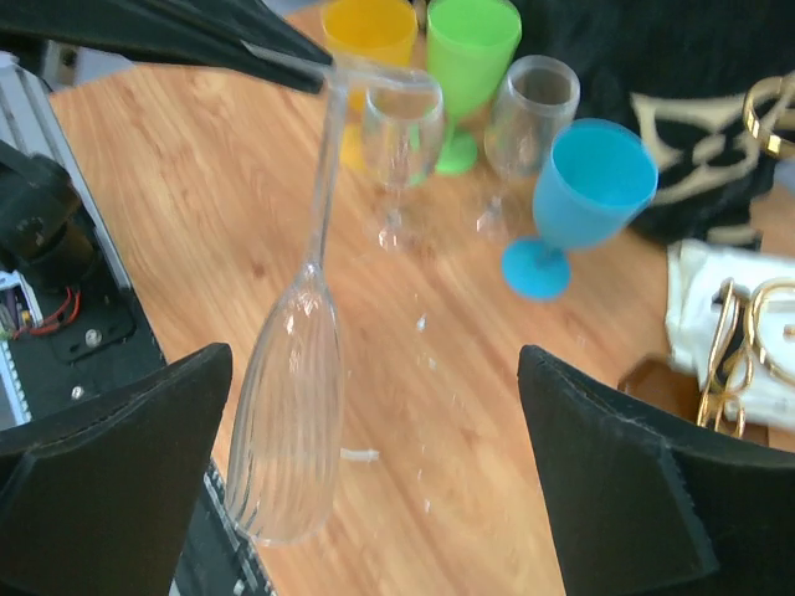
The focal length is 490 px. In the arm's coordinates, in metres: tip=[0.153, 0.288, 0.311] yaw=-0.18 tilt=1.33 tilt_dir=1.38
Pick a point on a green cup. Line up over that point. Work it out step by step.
Green cup: at (473, 34)
Spot straight below the gripper: (366, 470)
Gap right in the picture ~ 0.091 m
Gap up in the picture ~ 0.375 m
Picture right, in the arm's axes = (cos(yaw), sin(yaw)) = (cos(-0.18), sin(-0.18)) = (0.984, -0.179)
Picture up, in the arm's axes = (-sin(yaw), cos(yaw)) = (0.179, 0.984)
Move = gap right * picture right + gap up * picture up = 0.091 * (0.984, -0.179) + 0.375 * (0.179, 0.984) = (0.157, 0.353) m
Goal = tip + move = (0.153, 0.288) + (0.157, 0.353) = (0.310, 0.641) m
Distance to move = sqrt(0.157**2 + 0.353**2) = 0.386 m
Lined up before moving (within 0.02 m)? 0.386 >= 0.02, so no
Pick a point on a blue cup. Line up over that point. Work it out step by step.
Blue cup: at (598, 180)
Spot straight below the gripper: (366, 470)
Gap right in the picture ~ 0.192 m
Gap up in the picture ~ 0.223 m
Picture right, in the arm's axes = (cos(yaw), sin(yaw)) = (cos(-0.18), sin(-0.18)) = (0.984, -0.179)
Picture up, in the arm's axes = (-sin(yaw), cos(yaw)) = (0.179, 0.984)
Move = gap right * picture right + gap up * picture up = 0.192 * (0.984, -0.179) + 0.223 * (0.179, 0.984) = (0.229, 0.185) m
Goal = tip + move = (0.153, 0.288) + (0.229, 0.185) = (0.382, 0.473) m
Distance to move = sqrt(0.229**2 + 0.185**2) = 0.294 m
Lined up before moving (within 0.02 m)? 0.294 >= 0.02, so no
